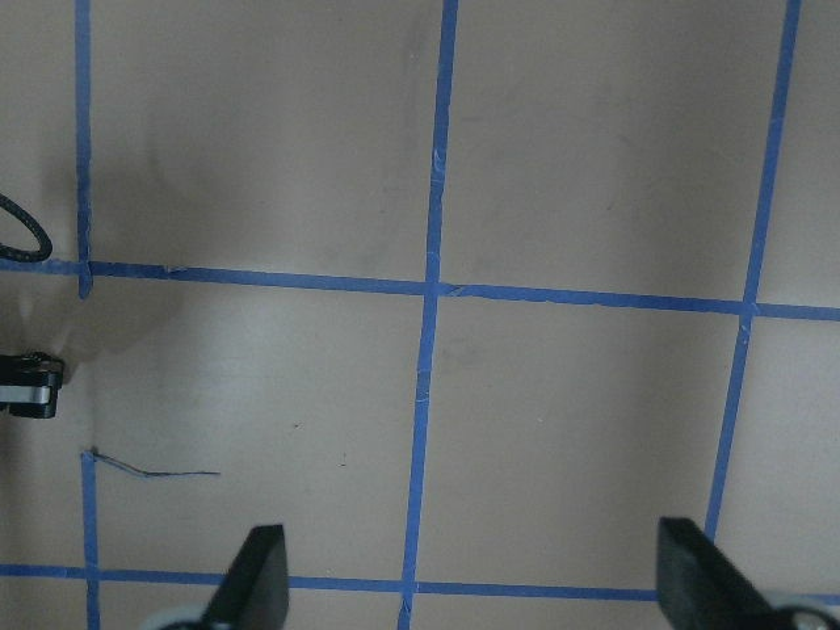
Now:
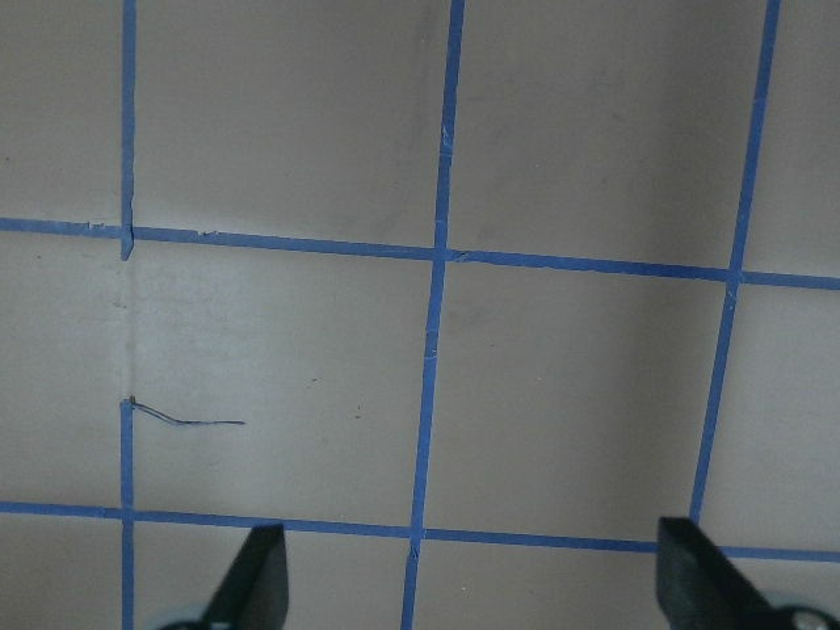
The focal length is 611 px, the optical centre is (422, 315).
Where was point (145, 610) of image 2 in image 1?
out of view
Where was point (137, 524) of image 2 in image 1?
[103, 584]
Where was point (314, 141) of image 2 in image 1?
[292, 166]
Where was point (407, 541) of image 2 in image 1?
[399, 596]
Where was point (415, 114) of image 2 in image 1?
[403, 137]
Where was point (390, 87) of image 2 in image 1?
[376, 107]
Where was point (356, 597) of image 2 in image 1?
out of view
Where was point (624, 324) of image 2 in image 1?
[631, 361]
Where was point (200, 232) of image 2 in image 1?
[167, 268]
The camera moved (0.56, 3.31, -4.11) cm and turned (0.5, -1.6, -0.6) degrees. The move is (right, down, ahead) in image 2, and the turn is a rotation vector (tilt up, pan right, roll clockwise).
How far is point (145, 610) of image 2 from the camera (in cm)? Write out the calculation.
In image 1: out of view, so can't triangulate
Depth by eye ≈ 53.3 cm
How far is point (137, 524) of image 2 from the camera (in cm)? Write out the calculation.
In image 1: (103, 584)
Lens distortion: small
Without the rotation = (103, 584) rotated by (-0.5, 1.6, 0.6) degrees = (120, 583)
Disparity in y = 583 − 524 = 59 px
Pixels from centre = 583 − 315 = 268 px
Depth = (focal length × move down − pixels from centre × move ahead) ÷ disparity = (611 × 3.31 − 268 × (-4.11)) ÷ 59 = (2022.41 − (-1101.48)) ÷ 59 = 3123.89 ÷ 59 = 52.9 cm
